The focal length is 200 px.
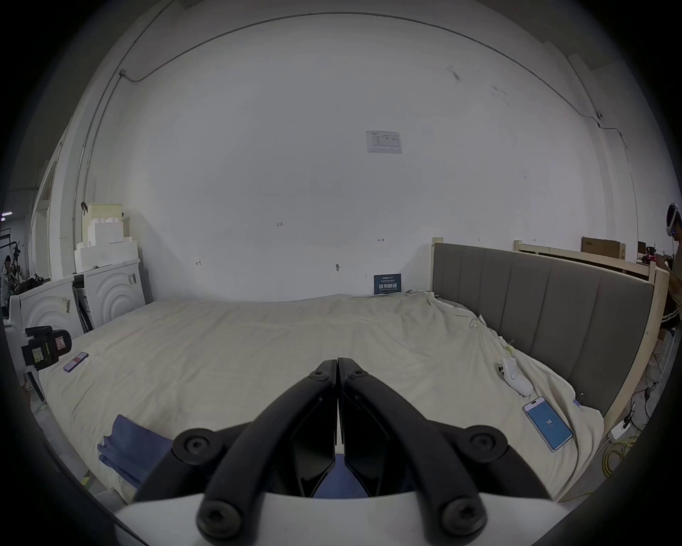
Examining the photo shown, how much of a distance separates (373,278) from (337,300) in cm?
27.7

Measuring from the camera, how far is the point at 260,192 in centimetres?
111.8

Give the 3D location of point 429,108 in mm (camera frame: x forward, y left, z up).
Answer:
(1013, -614, 1149)

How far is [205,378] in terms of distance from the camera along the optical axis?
17.24 inches

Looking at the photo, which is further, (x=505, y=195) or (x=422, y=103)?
(x=505, y=195)

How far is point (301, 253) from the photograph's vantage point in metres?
1.19

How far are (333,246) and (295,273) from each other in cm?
28.6

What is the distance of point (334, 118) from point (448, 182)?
84.8 centimetres

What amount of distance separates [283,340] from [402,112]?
1.50 m

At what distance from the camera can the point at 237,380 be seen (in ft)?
1.49

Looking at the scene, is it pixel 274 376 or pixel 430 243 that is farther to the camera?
pixel 430 243

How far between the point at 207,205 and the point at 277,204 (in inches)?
20.50

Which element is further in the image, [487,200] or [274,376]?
[487,200]

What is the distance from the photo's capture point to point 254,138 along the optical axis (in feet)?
3.43

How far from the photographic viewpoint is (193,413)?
0.31 m

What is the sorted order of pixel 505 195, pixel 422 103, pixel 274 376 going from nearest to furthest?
pixel 274 376 → pixel 422 103 → pixel 505 195

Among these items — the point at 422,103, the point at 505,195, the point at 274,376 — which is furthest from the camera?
the point at 505,195

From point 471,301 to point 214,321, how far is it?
3.763 ft

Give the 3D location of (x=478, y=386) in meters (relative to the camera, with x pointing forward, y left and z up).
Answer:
(0.364, -0.331, -0.274)

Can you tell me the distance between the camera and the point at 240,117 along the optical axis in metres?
1.00

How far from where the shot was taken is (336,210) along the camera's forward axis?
1153 millimetres

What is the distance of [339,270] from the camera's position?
121.5cm

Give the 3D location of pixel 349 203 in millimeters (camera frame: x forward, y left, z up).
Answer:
(1148, -49, 414)
